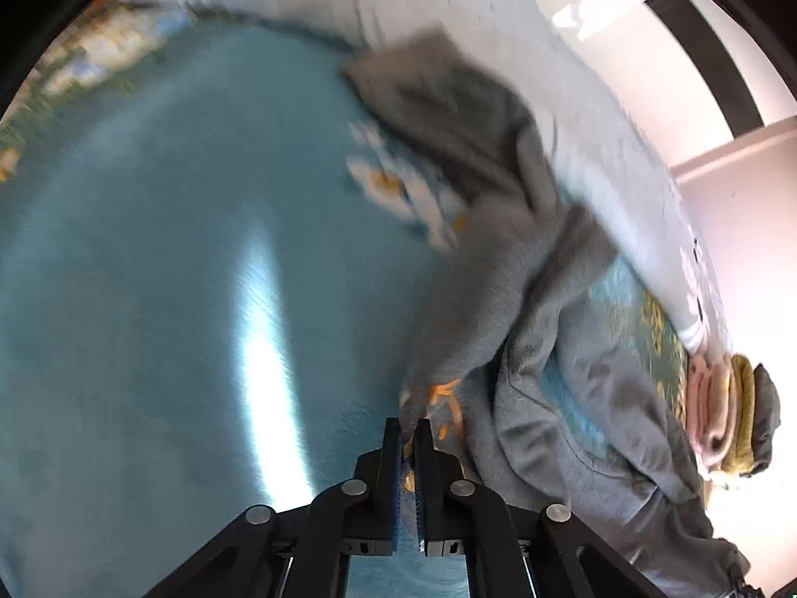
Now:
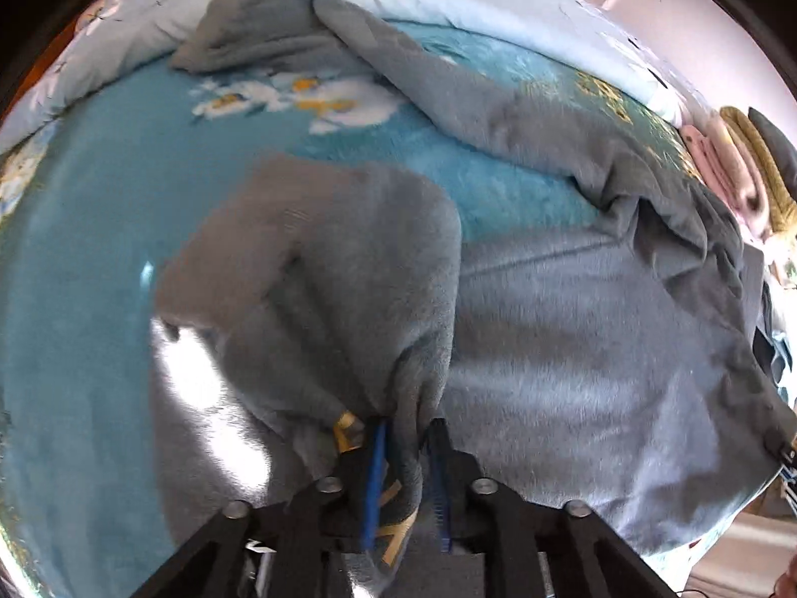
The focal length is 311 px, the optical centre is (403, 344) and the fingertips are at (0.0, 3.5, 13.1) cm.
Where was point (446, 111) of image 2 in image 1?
[570, 349]
